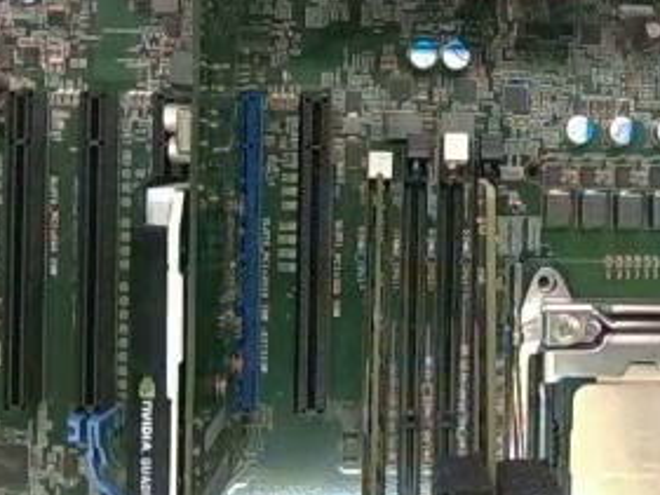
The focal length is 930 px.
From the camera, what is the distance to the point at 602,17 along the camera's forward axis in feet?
0.858

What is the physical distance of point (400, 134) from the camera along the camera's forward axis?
26.5cm

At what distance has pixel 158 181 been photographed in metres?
0.219

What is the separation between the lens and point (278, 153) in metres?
0.271

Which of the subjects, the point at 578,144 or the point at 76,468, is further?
the point at 76,468

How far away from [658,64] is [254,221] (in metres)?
0.126

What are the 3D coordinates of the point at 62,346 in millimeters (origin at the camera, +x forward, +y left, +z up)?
(280, 76, -27)

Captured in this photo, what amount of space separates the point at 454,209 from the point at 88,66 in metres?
0.113

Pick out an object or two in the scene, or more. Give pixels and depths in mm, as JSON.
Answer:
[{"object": "socket", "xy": [644, 449], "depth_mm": 266}]

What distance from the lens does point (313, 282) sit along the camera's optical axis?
10.73 inches

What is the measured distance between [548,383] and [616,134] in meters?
0.074

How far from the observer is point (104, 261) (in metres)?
0.275

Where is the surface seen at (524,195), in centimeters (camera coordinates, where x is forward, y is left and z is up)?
(26.8, -5.7, 1.5)

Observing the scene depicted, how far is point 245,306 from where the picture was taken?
0.867ft

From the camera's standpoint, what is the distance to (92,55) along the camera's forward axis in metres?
0.272

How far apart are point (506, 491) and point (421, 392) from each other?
0.413ft
